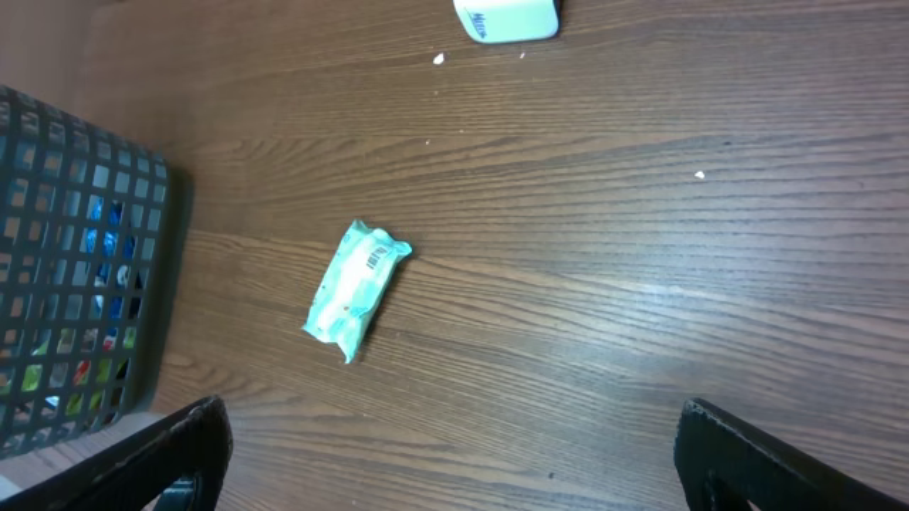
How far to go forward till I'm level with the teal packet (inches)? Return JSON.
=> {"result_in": 12.9}
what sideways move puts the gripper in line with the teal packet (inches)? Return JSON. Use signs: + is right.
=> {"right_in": -3.2}
